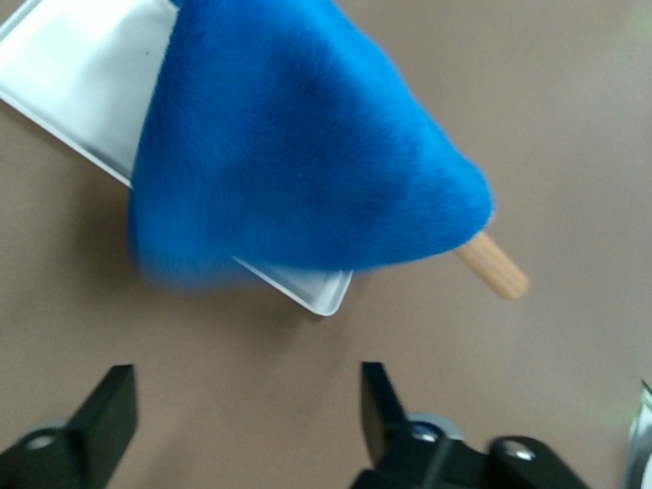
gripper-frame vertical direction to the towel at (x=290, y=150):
up
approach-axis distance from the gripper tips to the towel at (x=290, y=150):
1.3 cm
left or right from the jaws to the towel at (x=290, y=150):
right
